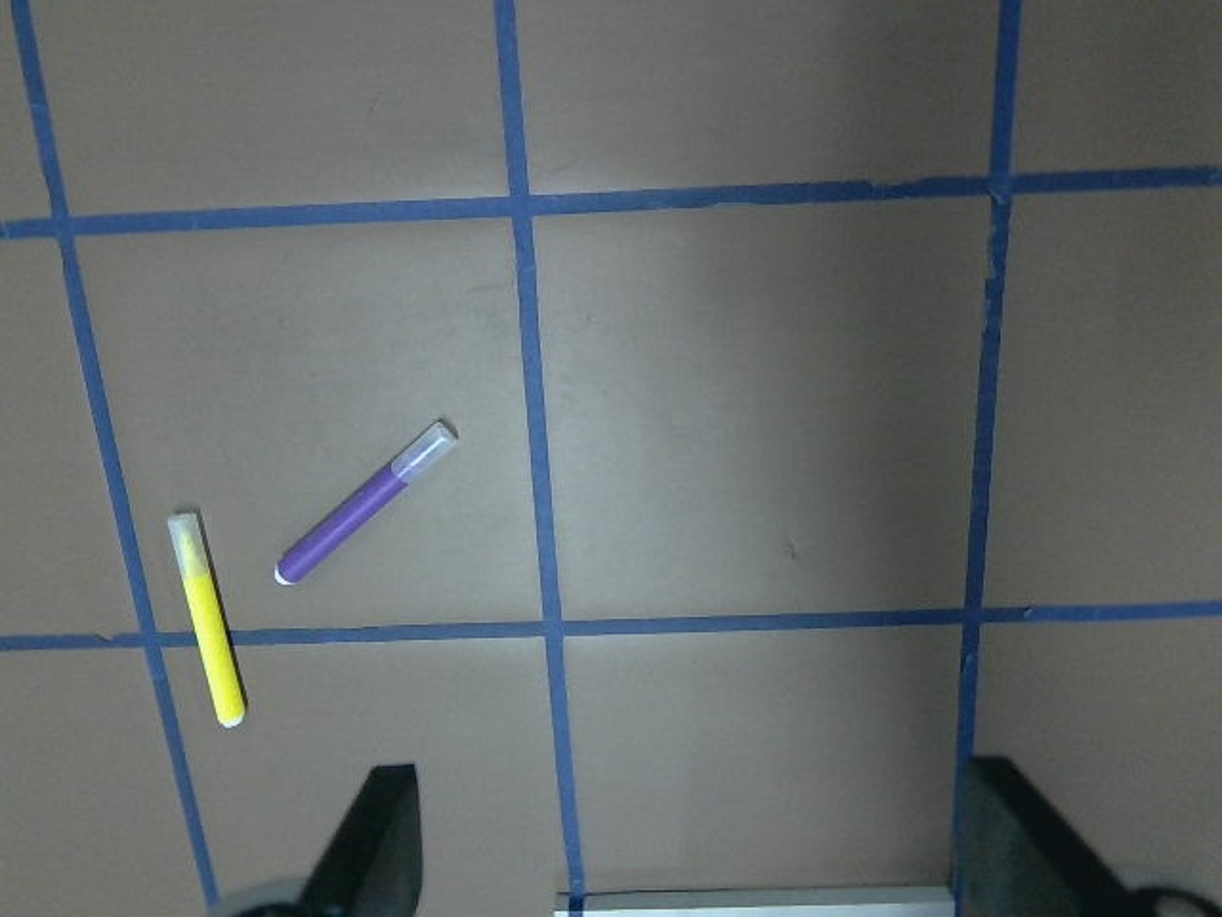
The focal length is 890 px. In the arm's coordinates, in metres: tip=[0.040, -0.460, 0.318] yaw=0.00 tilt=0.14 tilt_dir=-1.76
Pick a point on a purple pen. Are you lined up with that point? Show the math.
Purple pen: at (392, 478)
Going straight down, the gripper lands at: (658, 417)
Offset right in the image ≈ -0.147 m
Offset up in the image ≈ -0.032 m
Image right, in the arm's axes = (cos(yaw), sin(yaw)) = (cos(0.00), sin(0.00)) = (1.000, 0.000)
Image up, in the arm's axes = (-sin(yaw), cos(yaw)) = (0.000, 1.000)
Move = offset right · image right + offset up · image up = -0.147 · (1.000, 0.000) + (-0.032) · (0.000, 1.000) = (-0.147, -0.032) m
New position = tip + move = (0.040, -0.460) + (-0.147, -0.032) = (-0.107, -0.492) m
Distance to move = √((-0.147)² + (-0.032)²) = 0.150 m
Lined up (within 0.02 m)? 0.150 ≥ 0.02, so no
